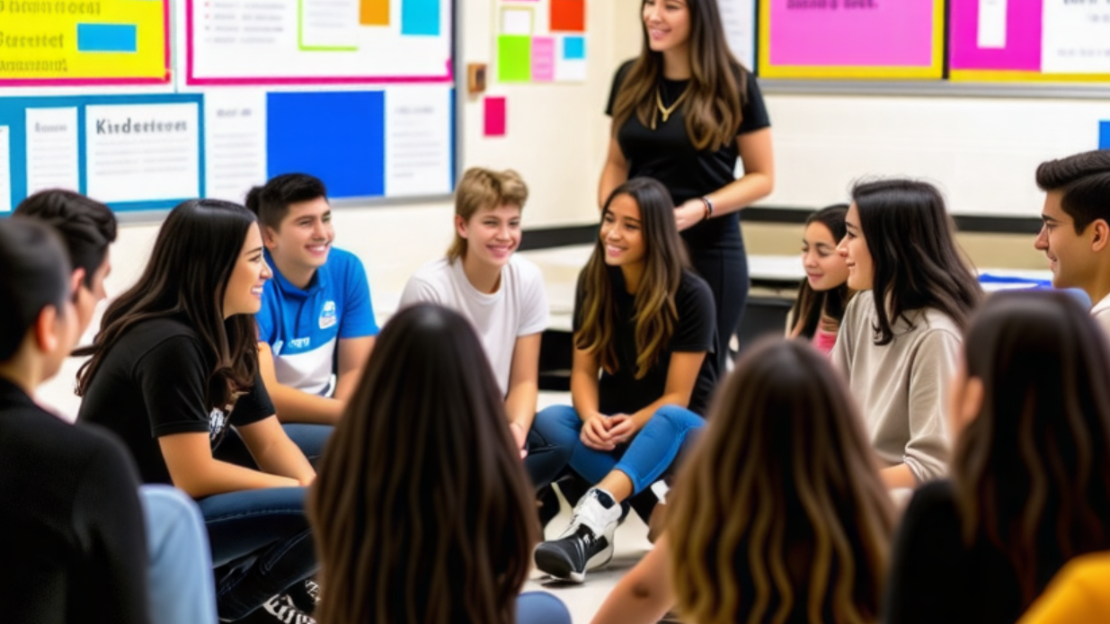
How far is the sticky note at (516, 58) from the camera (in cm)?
617.2
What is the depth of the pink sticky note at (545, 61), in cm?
627.1
